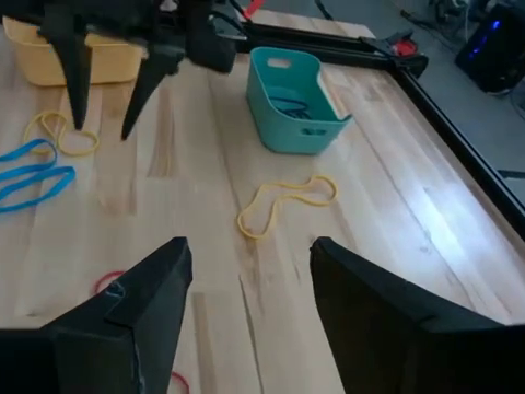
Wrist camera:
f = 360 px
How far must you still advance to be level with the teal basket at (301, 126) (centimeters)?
Around 29.9 cm forward.
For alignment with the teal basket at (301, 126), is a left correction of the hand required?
no
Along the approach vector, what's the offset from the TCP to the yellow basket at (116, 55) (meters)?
Roughly 0.360 m ahead of the tips.
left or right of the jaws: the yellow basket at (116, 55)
Left, I think.
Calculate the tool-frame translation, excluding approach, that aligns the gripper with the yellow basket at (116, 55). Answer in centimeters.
Move the gripper 13.7 cm left and 6.5 cm up.
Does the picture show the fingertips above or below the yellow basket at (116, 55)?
In the picture, the fingertips are below the yellow basket at (116, 55).
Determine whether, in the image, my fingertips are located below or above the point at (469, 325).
The fingertips appear above the point at (469, 325) in the image.
